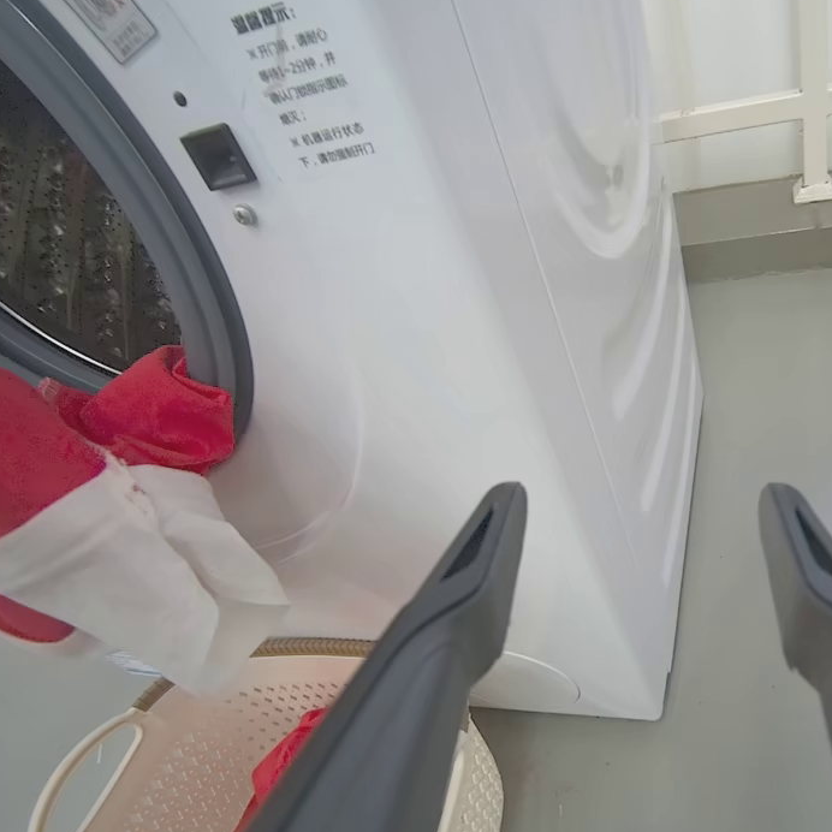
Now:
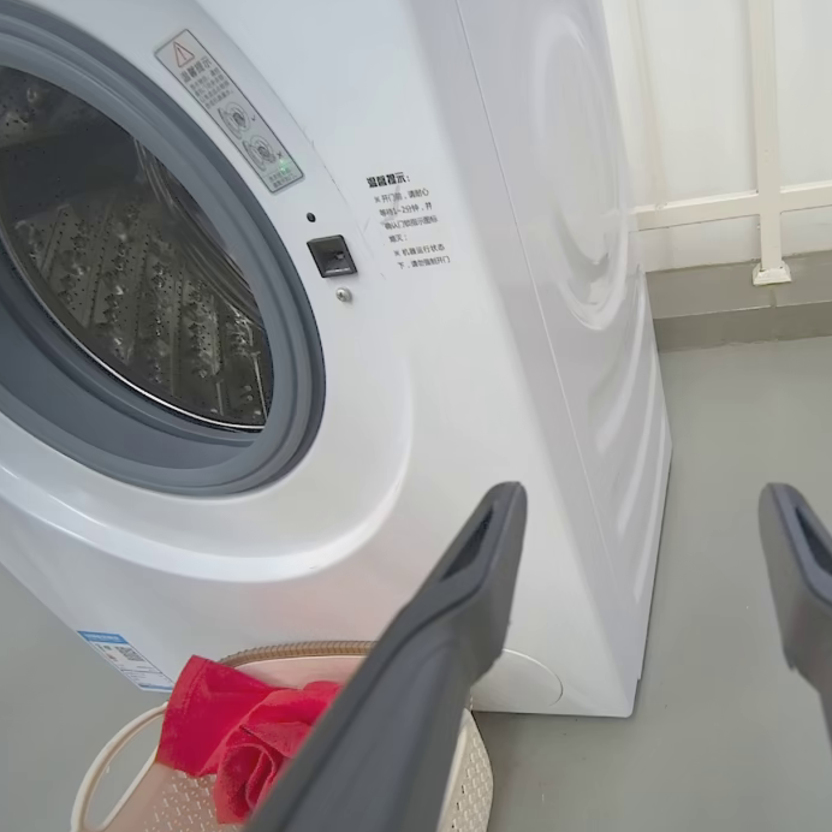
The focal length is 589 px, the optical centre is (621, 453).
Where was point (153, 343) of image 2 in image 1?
[99, 294]
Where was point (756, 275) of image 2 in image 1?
[798, 192]
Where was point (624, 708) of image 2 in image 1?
[652, 711]
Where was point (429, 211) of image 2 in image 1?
[332, 67]
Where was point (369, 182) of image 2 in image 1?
[236, 25]
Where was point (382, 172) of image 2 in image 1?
[254, 8]
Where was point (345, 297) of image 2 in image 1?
[247, 219]
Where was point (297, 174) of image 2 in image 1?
[149, 31]
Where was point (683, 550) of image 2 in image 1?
[716, 515]
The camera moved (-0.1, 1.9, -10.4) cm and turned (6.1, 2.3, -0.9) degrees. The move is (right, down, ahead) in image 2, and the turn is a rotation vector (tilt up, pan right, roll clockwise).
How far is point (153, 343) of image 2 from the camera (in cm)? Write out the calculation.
Match in image 1: (99, 294)
Lens distortion: too large to triangulate
Estimated depth: about 67.9 cm
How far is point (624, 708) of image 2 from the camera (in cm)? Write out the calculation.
Match in image 1: (652, 711)
Lens distortion: small
With the camera's turn undone = (652, 711) rotated by (-6.1, -2.3, 0.9) degrees = (625, 790)
Parallax in y = 790 - 708 = 82 px
Pixels from centre = 790 - 453 = 337 px
Depth = (focal length * move down - pixels from centre * move ahead) / parallax = (589 * 1.9 - 337 * (-10.4)) / 82 = (1119.1 - (-3504.8)) / 82 = 4623.9 / 82 = 56.4 cm
